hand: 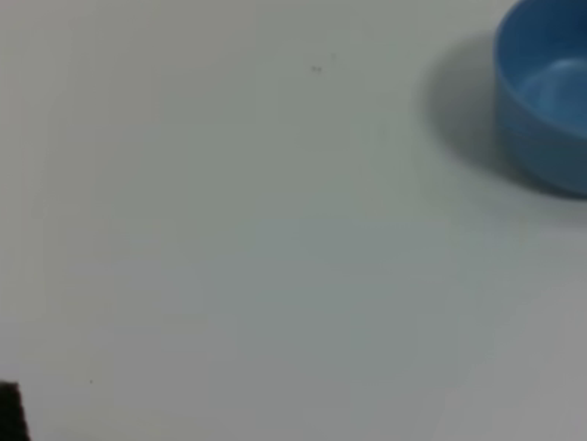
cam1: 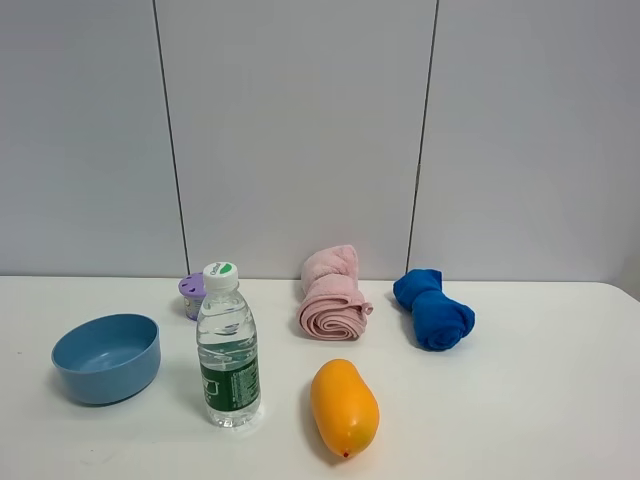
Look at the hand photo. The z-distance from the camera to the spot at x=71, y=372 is 41.0 centimetres.
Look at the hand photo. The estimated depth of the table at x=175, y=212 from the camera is 45.8 centimetres.
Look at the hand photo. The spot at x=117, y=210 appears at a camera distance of 46.3 centimetres.
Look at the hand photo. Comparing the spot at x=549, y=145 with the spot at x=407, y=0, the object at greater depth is the spot at x=407, y=0.
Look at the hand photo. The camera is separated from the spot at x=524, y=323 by 39.9 centimetres.
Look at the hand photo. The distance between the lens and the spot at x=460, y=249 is 42.7 centimetres.
